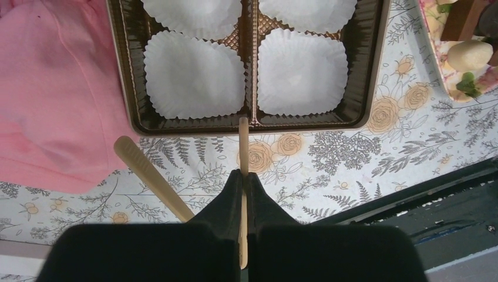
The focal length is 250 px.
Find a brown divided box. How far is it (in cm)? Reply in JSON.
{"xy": [135, 26], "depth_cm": 19.7}
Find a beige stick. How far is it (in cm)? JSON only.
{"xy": [128, 152], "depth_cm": 12.8}
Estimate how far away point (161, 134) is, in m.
0.205
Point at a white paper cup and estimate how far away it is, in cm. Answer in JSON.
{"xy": [194, 67], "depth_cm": 23.6}
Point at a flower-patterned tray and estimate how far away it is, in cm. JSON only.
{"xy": [476, 81], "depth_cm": 26.6}
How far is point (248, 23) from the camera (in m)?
0.204
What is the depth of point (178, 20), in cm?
22.0
